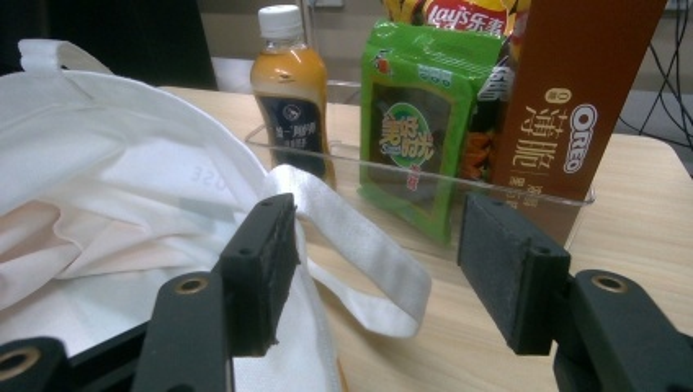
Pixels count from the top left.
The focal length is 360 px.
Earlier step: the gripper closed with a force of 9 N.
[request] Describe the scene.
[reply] A gripper with two black fingers is over a light wooden table, with an open white fabric bag on the left. Behind it, a clear container holds snack packages, including a green bag and a brown Oreo box, and a bottle with an amber drink stands nearby. Some dark cables hang in the background on the right.
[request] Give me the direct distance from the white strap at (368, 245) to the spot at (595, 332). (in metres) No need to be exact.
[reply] 0.09 metres
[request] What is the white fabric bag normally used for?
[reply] It is normally used for holding and carrying things.
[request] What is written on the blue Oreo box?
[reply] The Oreo box is brown, not blue; it reads OREO along with Chinese characters.
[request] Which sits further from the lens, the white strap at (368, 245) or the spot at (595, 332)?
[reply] The white strap at (368, 245)
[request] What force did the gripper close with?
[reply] 9 N
